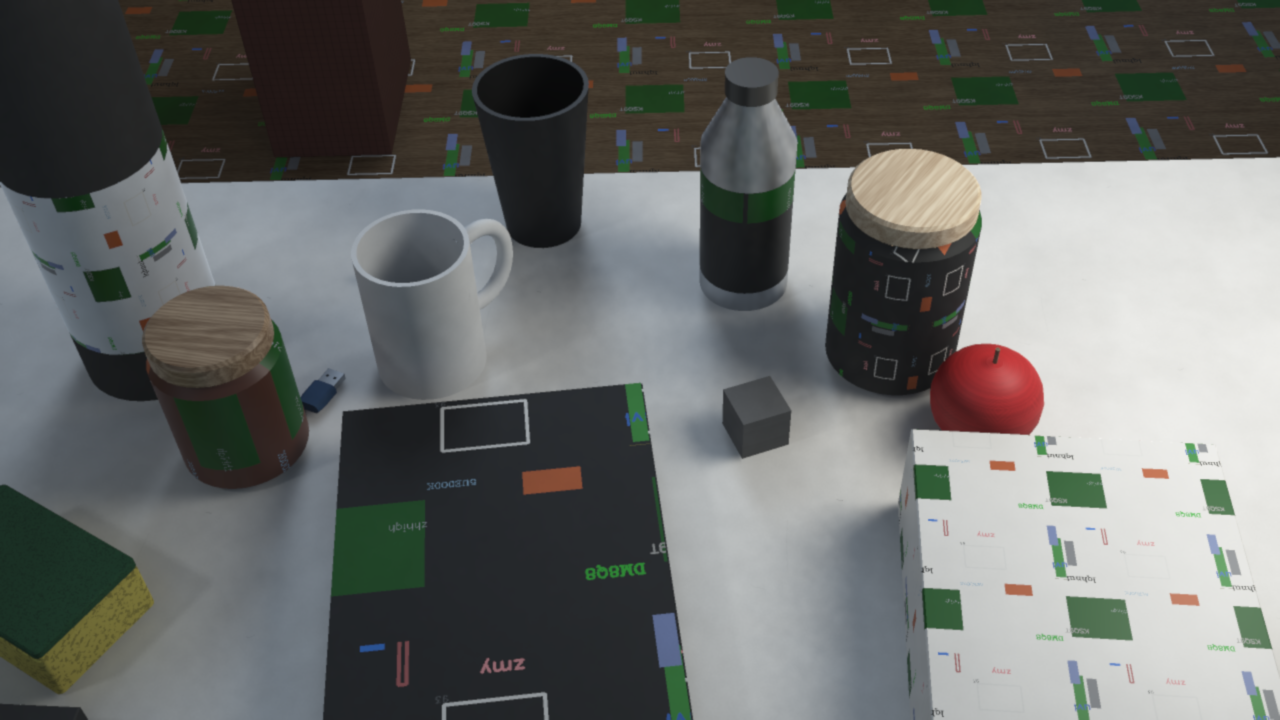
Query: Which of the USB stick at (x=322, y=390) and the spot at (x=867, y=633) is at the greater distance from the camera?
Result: the USB stick at (x=322, y=390)
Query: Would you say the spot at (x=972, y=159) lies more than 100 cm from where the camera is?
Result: yes
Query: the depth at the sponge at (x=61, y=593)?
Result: 65.9 cm
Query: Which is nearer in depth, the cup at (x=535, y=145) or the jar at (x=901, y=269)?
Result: the jar
